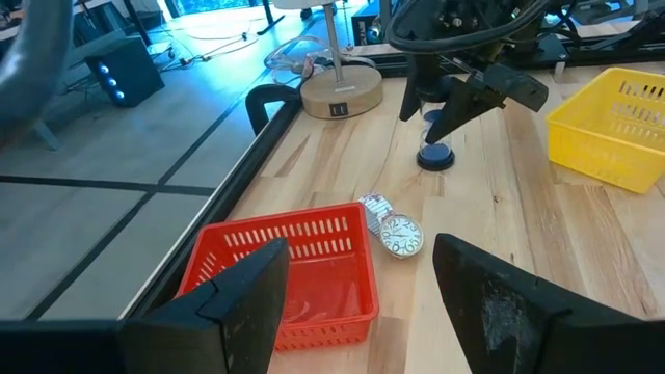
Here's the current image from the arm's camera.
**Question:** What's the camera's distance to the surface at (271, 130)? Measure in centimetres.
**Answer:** 52.6 cm

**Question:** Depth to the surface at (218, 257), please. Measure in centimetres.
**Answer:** 31.6 cm

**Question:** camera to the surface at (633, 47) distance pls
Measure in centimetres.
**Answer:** 50.7 cm

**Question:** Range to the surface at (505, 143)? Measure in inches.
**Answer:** 16.5 in

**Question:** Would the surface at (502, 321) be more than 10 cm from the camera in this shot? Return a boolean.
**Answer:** False

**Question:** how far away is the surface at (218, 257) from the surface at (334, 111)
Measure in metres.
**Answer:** 0.306 m

